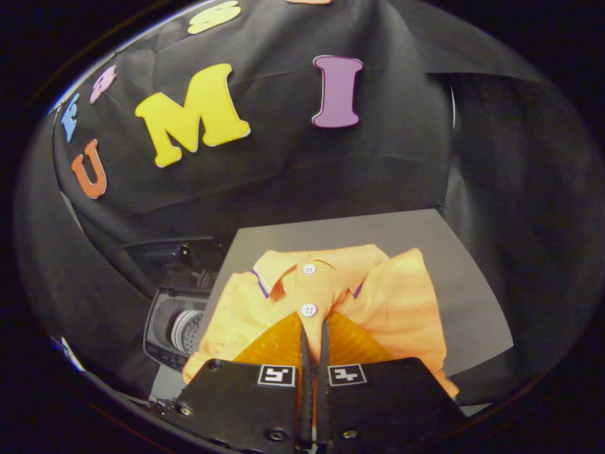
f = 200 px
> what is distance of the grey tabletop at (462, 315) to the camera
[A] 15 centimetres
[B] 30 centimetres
A
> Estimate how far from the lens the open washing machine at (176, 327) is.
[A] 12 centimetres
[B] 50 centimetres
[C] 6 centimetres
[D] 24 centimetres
B
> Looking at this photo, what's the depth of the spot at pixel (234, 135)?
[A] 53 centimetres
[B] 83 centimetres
A
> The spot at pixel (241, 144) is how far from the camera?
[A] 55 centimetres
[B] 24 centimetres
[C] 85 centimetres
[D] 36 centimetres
A
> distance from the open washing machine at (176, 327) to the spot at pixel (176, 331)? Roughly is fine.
2 centimetres.
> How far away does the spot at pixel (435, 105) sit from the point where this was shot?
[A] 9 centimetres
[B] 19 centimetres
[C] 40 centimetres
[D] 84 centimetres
C
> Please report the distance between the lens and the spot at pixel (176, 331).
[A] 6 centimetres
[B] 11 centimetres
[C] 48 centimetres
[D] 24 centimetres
C
